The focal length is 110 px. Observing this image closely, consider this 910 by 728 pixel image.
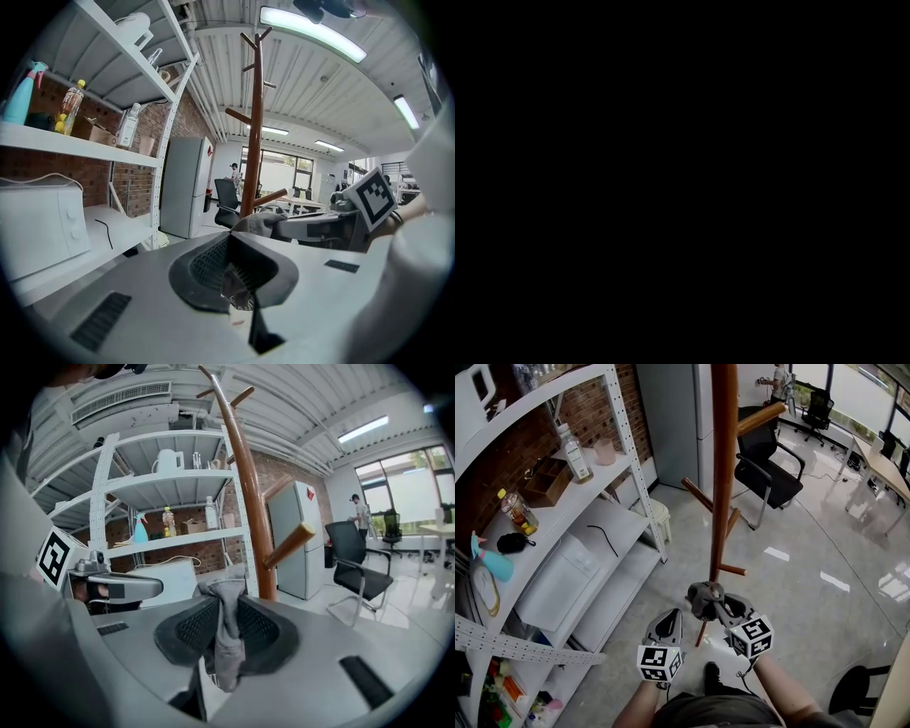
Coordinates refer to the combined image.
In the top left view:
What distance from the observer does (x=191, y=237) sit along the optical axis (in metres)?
1.398

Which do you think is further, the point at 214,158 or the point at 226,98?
the point at 214,158

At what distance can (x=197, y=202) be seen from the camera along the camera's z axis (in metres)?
1.485

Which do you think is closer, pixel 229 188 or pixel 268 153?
pixel 229 188

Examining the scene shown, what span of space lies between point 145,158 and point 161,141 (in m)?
0.153

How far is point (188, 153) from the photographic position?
1400 millimetres

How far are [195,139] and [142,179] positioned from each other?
0.870m

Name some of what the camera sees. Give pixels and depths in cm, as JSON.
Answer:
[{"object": "cloth", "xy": [259, 221], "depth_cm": 15.0}, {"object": "stand", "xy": [254, 129], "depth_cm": 25.2}]

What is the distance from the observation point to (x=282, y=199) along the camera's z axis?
247.2cm

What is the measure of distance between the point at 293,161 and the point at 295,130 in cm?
140.0

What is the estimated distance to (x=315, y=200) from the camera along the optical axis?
368.0 cm

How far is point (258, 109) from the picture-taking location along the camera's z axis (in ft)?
0.825

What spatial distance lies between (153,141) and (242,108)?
2669 millimetres

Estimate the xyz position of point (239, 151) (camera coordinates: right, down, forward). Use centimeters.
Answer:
(47.6, -114.7, 408.7)

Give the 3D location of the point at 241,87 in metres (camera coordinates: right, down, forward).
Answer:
(0.281, -1.932, 1.795)

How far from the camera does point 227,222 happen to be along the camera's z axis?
1.294 meters

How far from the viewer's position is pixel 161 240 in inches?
28.65

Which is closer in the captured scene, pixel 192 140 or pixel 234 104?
pixel 192 140
